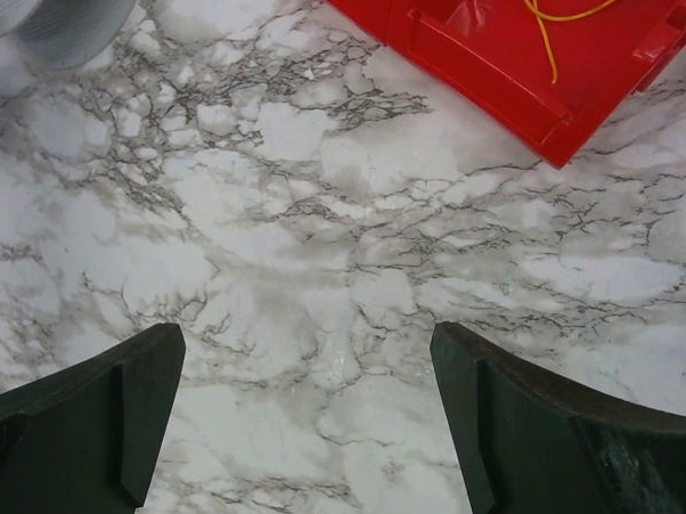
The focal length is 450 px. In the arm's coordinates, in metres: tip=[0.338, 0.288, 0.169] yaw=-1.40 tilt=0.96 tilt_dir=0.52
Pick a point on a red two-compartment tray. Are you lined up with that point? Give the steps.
Red two-compartment tray: at (596, 45)
Going straight down, the gripper lands at: (418, 306)
Offset right in the picture ≈ 0.100 m
Offset up in the picture ≈ 0.141 m
Picture right, in the arm's axes = (cos(yaw), sin(yaw)) = (cos(-1.40), sin(-1.40)) = (0.170, -0.985)
Picture up, in the arm's axes = (-sin(yaw), cos(yaw)) = (0.985, 0.170)
Move = offset right × picture right + offset up × picture up = 0.100 × (0.170, -0.985) + 0.141 × (0.985, 0.170) = (0.156, -0.075) m
Goal = tip + move = (0.338, 0.288) + (0.156, -0.075) = (0.494, 0.213) m
Length of the move = √(0.156² + (-0.075)²) = 0.173 m
Lined up (within 0.02 m)? 0.173 ≥ 0.02, so no
